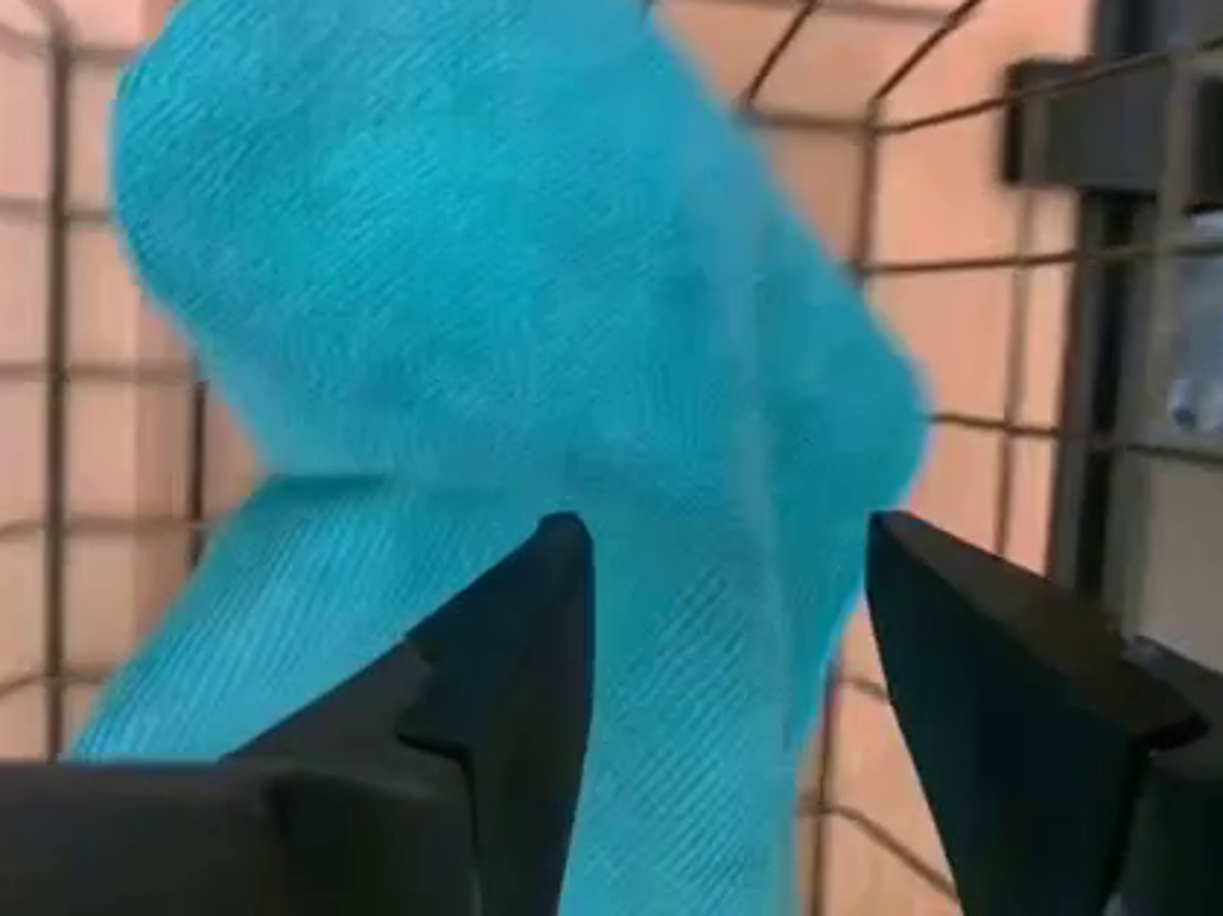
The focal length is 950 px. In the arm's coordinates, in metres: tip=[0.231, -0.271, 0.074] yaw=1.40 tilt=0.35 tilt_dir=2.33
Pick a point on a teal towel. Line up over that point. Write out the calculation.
Teal towel: pixel (684, 389)
Spot straight below the gripper: (663, 515)
Gap right in the image ≈ 0.004 m
Gap up in the image ≈ 0.019 m
Image right, in the arm's axes = (cos(yaw), sin(yaw)) = (cos(1.40), sin(1.40)) = (0.170, 0.985)
Image up, in the arm's axes = (-sin(yaw), cos(yaw)) = (-0.985, 0.170)
Move = gap right × image right + gap up × image up = 0.004 × (0.170, 0.985) + 0.019 × (-0.985, 0.170) = (-0.018, 0.007) m
Goal = tip + move = (0.231, -0.271) + (-0.018, 0.007) = (0.213, -0.264) m
Length of the move = √((-0.018)² + 0.007²) = 0.019 m
Lined up to begin with (within 0.02 m)? 0.019 < 0.02, so yes
